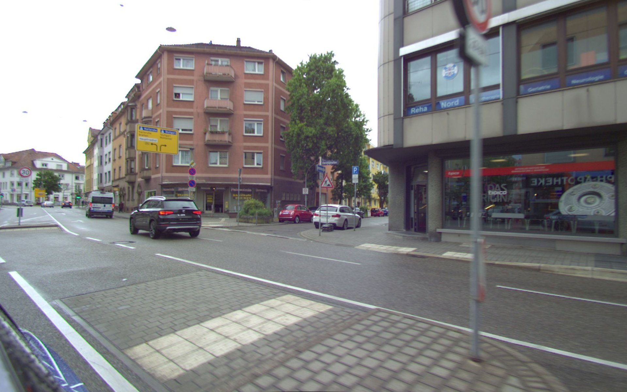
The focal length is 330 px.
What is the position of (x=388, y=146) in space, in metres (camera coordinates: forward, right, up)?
(12.37, 3.03, 1.78)

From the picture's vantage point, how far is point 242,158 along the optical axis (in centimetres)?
3363

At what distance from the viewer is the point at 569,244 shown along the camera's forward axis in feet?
31.9

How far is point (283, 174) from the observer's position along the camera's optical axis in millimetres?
36379

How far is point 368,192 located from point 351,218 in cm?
3148

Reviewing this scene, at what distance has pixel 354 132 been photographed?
32442 mm

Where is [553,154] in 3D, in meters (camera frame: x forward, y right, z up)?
(10.12, 7.60, 1.22)

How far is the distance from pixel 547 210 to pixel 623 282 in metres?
3.49

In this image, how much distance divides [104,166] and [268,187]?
140ft

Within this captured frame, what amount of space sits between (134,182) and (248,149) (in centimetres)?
1794

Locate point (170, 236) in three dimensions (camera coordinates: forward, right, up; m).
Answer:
(11.39, -4.82, -1.42)

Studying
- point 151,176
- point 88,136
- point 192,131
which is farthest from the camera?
point 88,136

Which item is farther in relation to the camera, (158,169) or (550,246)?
(158,169)

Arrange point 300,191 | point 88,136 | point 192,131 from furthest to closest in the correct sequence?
point 88,136
point 300,191
point 192,131

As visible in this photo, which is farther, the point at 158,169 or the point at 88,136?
the point at 88,136

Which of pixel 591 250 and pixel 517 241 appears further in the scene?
pixel 517 241

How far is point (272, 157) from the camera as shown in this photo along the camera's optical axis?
34210 mm

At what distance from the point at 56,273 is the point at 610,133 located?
14.9 metres

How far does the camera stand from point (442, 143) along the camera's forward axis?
11.0 metres

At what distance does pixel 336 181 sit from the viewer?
43.1 m

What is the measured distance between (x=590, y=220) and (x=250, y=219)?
19.0m

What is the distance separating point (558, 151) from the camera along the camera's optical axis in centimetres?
997

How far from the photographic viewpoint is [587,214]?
9574 mm
